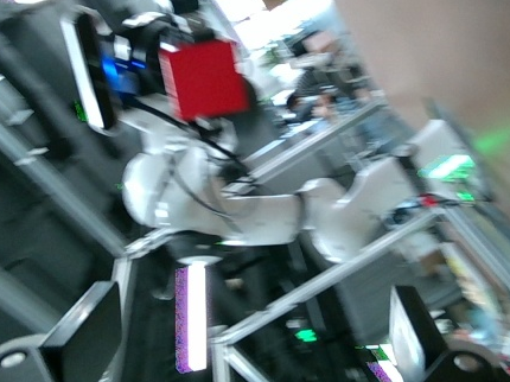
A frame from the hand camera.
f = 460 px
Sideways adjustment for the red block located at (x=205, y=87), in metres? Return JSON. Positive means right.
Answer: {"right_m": -0.048}
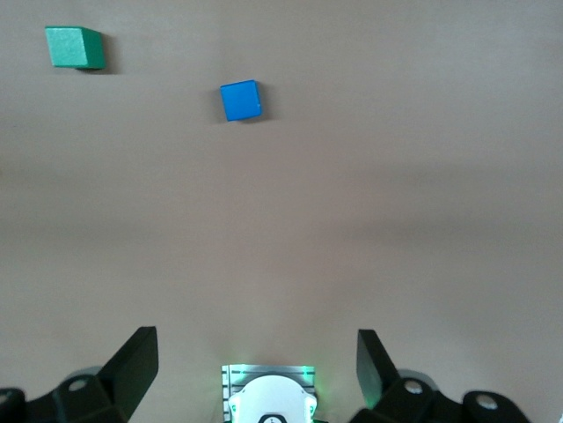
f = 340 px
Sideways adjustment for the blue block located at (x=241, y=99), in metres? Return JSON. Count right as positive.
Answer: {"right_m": -0.046}
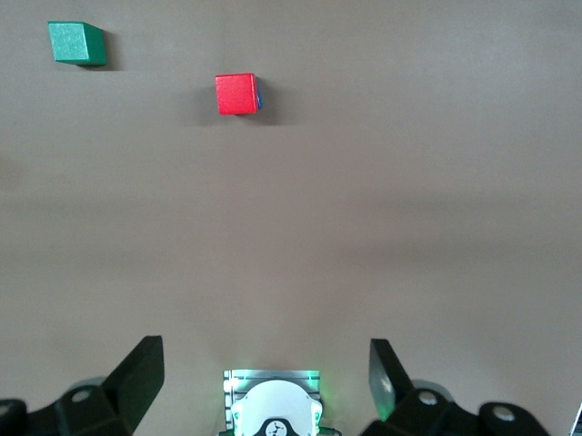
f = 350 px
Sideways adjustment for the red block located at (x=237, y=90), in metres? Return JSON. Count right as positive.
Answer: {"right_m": -0.059}
